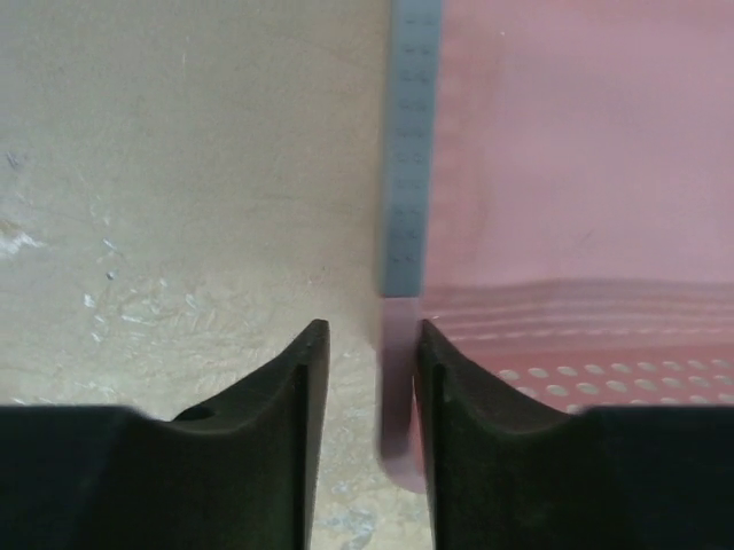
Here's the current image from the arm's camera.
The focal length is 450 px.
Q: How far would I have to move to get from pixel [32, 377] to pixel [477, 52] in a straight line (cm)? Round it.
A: My estimate is 23 centimetres.
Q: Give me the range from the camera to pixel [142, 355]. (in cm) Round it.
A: That's 19 centimetres.
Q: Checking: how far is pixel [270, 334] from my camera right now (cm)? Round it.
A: 20 centimetres or so.
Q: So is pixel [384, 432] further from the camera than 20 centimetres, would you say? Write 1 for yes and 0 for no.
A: 0
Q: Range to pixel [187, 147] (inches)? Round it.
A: Around 7 inches.
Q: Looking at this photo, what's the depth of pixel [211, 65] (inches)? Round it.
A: I'd say 7 inches.
